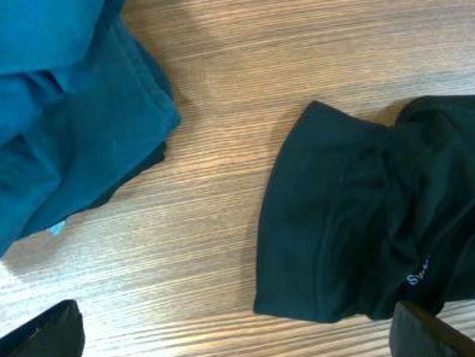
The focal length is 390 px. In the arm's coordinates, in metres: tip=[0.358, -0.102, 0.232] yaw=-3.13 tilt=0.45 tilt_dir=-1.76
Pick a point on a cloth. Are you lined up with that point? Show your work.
Cloth: at (455, 205)
Going straight down, the gripper lands at: (212, 215)
Gap right in the image ≈ 0.196 m
Gap up in the image ≈ 0.012 m
Image right, in the arm's axes = (cos(yaw), sin(yaw)) = (cos(-3.13), sin(-3.13)) = (-1.000, -0.012)
Image up, in the arm's axes = (-sin(yaw), cos(yaw)) = (0.012, -1.000)
Move = gap right × image right + gap up × image up = 0.196 × (-1.000, -0.012) + 0.012 × (0.012, -1.000) = (-0.196, -0.014) m
New position = tip + move = (0.358, -0.102) + (-0.196, -0.014) = (0.162, -0.116) m
Length of the move = √((-0.196)² + (-0.014)²) = 0.196 m
Lined up (within 0.02 m)? 0.196 ≥ 0.02, so no
